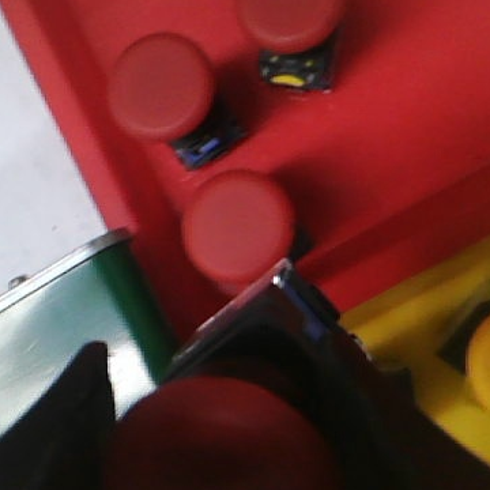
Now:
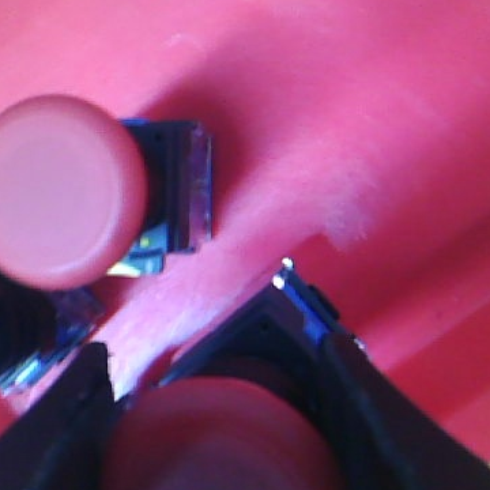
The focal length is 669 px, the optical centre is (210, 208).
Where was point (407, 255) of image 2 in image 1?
[466, 117]
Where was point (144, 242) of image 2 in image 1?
[310, 63]
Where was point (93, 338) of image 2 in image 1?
[236, 150]
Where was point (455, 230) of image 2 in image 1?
out of view
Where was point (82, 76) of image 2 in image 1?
out of view
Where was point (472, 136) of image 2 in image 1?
out of view
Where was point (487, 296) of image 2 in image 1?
out of view
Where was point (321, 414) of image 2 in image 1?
on the gripper
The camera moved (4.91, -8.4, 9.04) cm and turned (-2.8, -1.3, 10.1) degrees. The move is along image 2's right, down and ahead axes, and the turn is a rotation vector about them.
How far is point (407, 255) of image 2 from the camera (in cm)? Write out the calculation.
Match in image 1: (466, 117)
Lens distortion: small
Corrected for the turn = (466, 117) rotated by (2.8, 1.3, -10.1) degrees = (463, 37)
Disparity in y = 37 - 255 = -218 px
Pixels from centre = 37 - 208 = -171 px
Depth = (focal length * move down - pixels from centre * move ahead) / disparity = (669 * (-8.4) - (-171) * 9.04) / (-218) = (-5619.6 - (-1545.84)) / (-218) = -4073.76 / (-218) = 18.7 cm
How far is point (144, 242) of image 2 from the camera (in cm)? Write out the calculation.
Match in image 1: (310, 63)
Lens distortion: small
Corrected for the turn = (310, 63) rotated by (2.8, 1.3, -10.1) degrees = (296, 11)
Disparity in y = 11 - 242 = -231 px
Pixels from centre = 11 - 208 = -197 px
Depth = (focal length * move down - pixels from centre * move ahead) / disparity = (669 * (-8.4) - (-197) * 9.04) / (-231) = (-5619.6 - (-1780.88)) / (-231) = -3838.72 / (-231) = 16.6 cm
